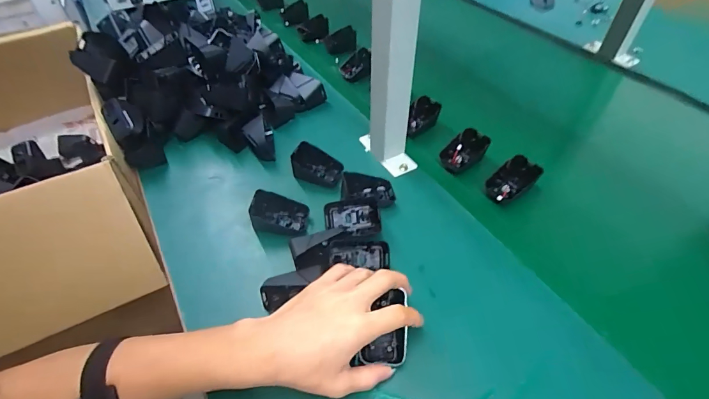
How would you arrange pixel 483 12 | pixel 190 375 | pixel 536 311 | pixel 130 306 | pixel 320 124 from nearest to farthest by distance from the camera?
pixel 190 375 < pixel 536 311 < pixel 130 306 < pixel 320 124 < pixel 483 12

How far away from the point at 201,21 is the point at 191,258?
1.507 ft

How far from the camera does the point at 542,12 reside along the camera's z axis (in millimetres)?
946

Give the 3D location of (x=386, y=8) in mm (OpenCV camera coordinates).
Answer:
(39, -235, 456)

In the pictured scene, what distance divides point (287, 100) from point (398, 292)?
0.393 meters

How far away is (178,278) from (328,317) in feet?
0.754

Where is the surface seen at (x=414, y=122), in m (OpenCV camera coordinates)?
(0.100, -0.129, 0.626)

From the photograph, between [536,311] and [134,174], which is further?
[134,174]

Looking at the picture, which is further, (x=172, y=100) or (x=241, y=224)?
(x=172, y=100)

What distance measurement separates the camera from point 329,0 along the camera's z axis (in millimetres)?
1798

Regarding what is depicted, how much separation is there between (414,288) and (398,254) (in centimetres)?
4.6

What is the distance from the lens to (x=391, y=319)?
1.072 ft

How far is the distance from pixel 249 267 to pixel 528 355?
0.317 m

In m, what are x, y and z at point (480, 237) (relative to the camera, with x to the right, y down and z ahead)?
(0.154, 0.046, 0.457)

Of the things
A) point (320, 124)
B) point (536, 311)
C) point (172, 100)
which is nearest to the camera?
point (536, 311)

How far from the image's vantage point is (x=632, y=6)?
26.96 inches

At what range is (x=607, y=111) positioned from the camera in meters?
0.739

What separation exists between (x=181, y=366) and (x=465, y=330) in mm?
270

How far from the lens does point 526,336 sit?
1.249ft

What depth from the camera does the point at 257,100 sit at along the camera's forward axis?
2.143 feet

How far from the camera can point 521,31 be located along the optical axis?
90.7cm

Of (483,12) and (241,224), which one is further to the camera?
(483,12)

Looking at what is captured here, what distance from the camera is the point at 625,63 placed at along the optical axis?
74.6 cm
